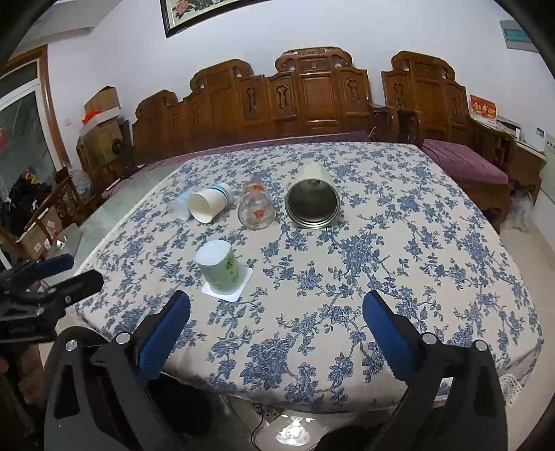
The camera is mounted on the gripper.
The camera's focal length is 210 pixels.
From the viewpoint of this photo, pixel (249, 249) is 35 centimetres away.
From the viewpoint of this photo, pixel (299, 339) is 22 centimetres away.
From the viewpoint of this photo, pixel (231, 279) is 27 centimetres away.
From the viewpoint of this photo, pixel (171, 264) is 35 centimetres away.
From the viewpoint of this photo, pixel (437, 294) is 21 centimetres away.
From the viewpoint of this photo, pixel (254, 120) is 137 centimetres away.
